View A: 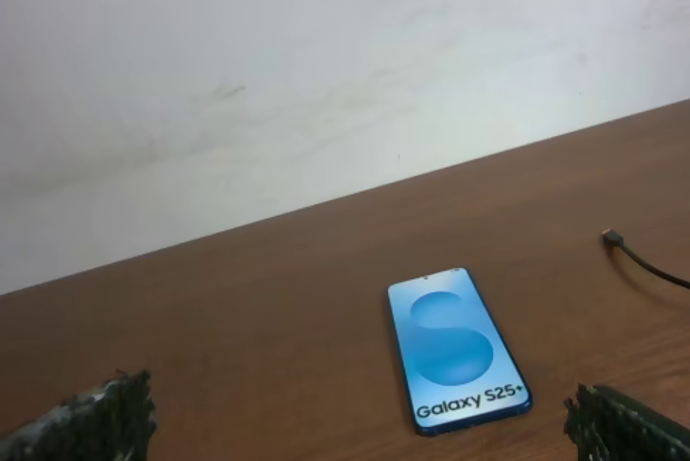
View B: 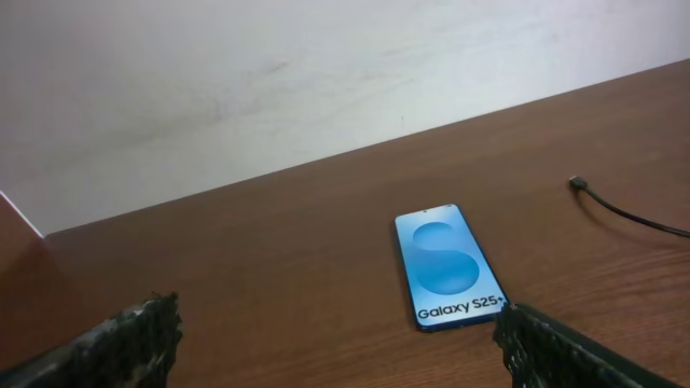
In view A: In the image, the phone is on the right.
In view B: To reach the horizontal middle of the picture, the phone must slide left.
